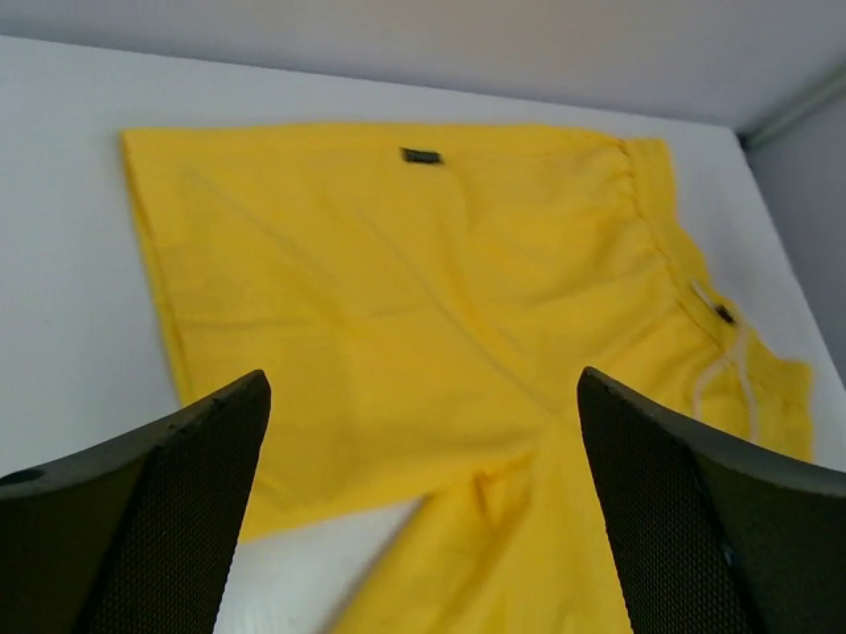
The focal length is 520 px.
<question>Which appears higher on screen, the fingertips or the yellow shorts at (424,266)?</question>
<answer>The yellow shorts at (424,266).</answer>
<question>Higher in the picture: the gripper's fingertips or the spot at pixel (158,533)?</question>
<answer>The gripper's fingertips.</answer>
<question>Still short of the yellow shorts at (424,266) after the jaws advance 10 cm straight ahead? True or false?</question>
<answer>True.</answer>
